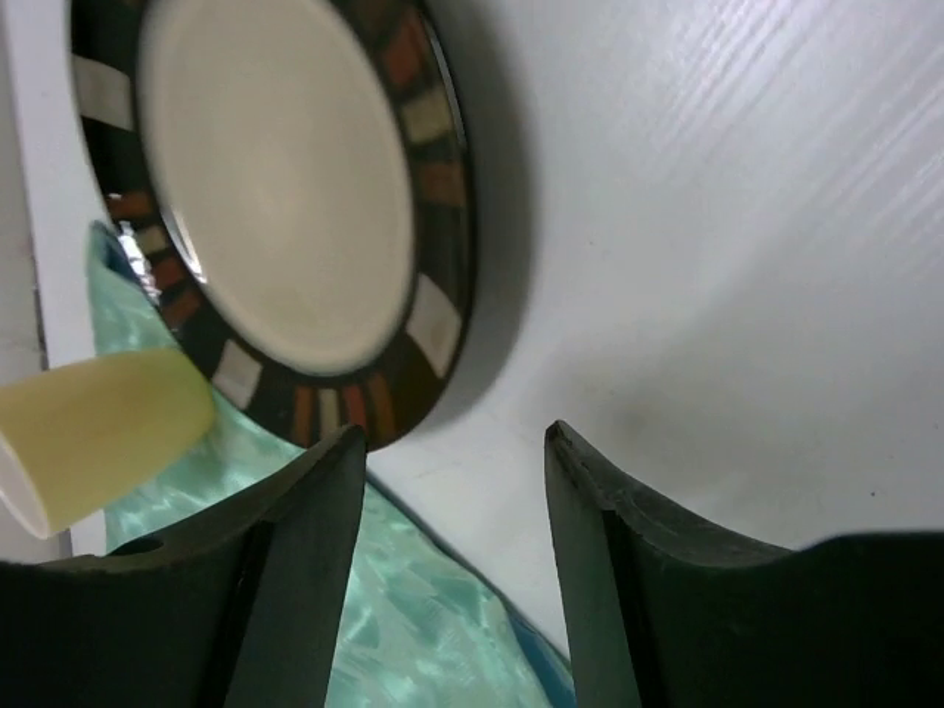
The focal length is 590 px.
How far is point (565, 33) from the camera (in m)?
0.15
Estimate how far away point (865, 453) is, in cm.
15.1
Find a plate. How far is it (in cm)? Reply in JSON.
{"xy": [276, 146], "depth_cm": 22.3}
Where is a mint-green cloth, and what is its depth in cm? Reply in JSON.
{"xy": [428, 634], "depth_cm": 30.5}
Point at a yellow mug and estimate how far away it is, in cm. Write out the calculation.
Position in the image: (90, 428)
Opposite edges: (62, 368), (131, 488)
Apparent span = sqrt((131 - 62)^2 + (488 - 368)^2) = 138 px
Real span ≈ 7.2 cm
Distance from the camera = focal length * real span / apparent span = 590 * 7.2 / 138 = 30.8 cm
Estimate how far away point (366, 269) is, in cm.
21.8
